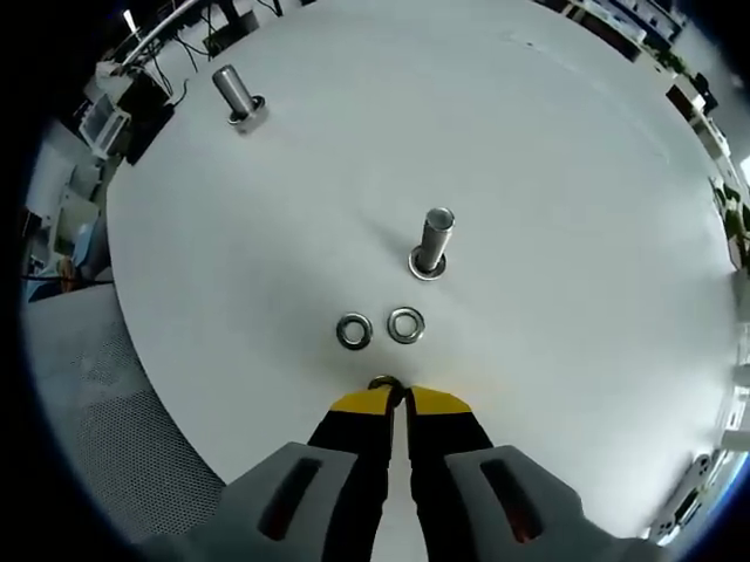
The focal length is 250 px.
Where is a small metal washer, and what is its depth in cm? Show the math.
Pixel: (404, 310)
Edges: (387, 325), (424, 325)
Apparent span = 424 - 387 = 37 px
Actual span ~ 1.9 cm
Distance = focal length * actual span / apparent span = 250 * 1.9 / 37 = 12.8 cm
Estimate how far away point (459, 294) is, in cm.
12.7
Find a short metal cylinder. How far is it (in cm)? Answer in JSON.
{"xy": [438, 223], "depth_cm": 7.4}
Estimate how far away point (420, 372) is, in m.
0.121
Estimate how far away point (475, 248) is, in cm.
13.1
